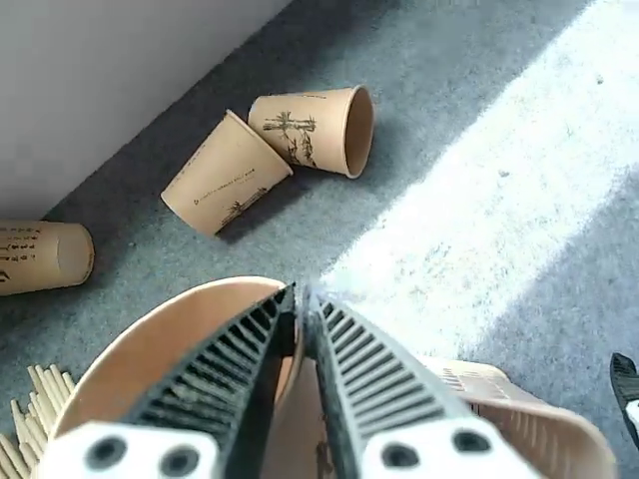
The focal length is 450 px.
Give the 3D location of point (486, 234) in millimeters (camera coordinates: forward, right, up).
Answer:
(346, 128, 4)

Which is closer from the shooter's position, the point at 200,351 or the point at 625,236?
the point at 200,351

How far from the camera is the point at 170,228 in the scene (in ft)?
1.637

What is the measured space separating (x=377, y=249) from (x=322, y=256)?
6.6 cm

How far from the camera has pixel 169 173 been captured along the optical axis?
538mm

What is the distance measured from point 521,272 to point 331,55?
33.1cm

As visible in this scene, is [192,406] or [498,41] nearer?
[192,406]

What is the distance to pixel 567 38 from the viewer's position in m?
0.342

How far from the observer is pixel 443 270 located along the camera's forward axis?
36.2 centimetres

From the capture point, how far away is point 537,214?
0.324 meters

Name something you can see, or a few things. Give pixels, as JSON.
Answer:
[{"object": "tan paper cup", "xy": [171, 349]}]

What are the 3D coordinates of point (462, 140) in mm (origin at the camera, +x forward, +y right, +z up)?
(380, 121, 84)

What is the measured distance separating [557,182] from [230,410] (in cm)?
30.5

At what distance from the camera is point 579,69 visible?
330 mm

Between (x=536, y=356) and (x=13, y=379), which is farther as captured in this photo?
(x=13, y=379)

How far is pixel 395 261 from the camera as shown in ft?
1.296

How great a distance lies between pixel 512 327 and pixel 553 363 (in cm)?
3.4

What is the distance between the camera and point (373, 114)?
1.487ft
